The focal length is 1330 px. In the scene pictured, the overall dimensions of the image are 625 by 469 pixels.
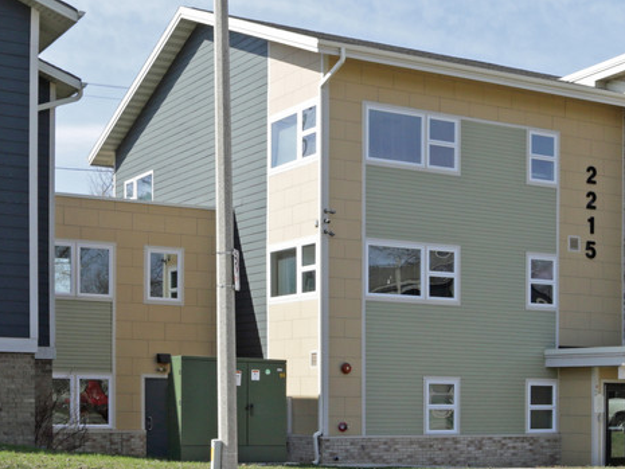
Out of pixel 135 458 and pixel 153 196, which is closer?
pixel 135 458

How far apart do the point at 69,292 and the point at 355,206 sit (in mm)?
6202

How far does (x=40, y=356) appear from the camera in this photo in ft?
86.4

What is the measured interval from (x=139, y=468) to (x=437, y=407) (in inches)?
380

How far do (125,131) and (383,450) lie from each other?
1372 cm

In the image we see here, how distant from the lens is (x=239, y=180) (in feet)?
96.5

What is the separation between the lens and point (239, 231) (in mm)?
29883

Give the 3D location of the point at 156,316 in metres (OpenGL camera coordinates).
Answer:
(-3.29, -1.74, -28.84)

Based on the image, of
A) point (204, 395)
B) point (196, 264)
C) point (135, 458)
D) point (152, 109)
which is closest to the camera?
point (135, 458)

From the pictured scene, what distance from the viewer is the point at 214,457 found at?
16807mm

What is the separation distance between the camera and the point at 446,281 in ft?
91.7

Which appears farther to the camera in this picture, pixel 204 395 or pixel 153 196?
pixel 153 196

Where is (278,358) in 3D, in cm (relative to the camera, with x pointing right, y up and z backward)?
(-68, -259, -2811)

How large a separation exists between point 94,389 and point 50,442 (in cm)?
257

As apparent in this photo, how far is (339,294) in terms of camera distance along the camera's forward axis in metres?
26.6

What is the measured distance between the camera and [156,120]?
113 ft

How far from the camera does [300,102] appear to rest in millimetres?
27351

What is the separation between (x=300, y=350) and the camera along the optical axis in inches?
1068

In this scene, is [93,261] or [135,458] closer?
[135,458]

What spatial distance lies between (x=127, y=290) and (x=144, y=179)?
23.4 feet

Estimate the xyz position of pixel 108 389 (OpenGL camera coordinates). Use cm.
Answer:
(-418, -319, -2809)

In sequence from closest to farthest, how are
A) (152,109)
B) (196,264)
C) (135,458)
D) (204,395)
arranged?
(135,458)
(204,395)
(196,264)
(152,109)

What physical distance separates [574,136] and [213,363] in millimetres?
10013
